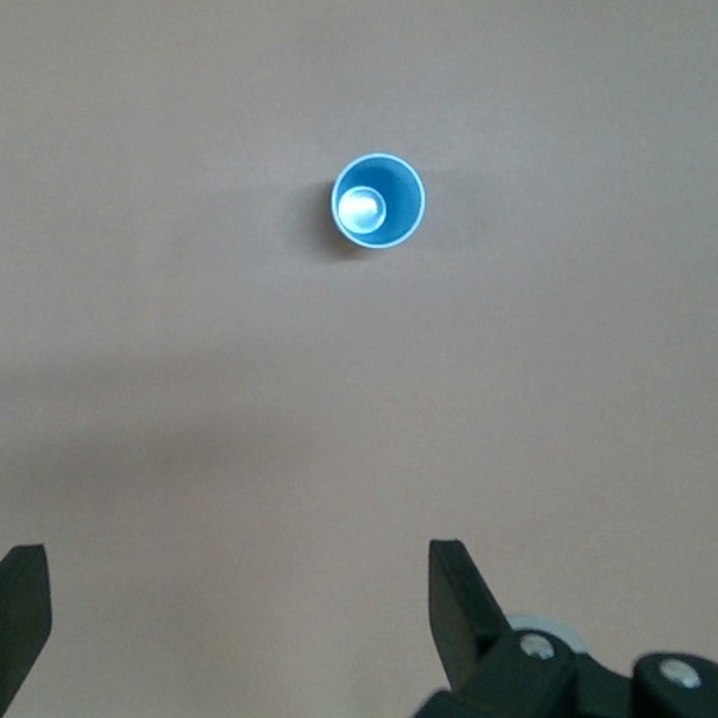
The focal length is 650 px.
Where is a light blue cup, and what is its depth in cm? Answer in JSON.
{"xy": [376, 199], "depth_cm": 64.5}
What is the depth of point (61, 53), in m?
0.64
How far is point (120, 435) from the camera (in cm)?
67.5
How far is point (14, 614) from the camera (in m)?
0.13
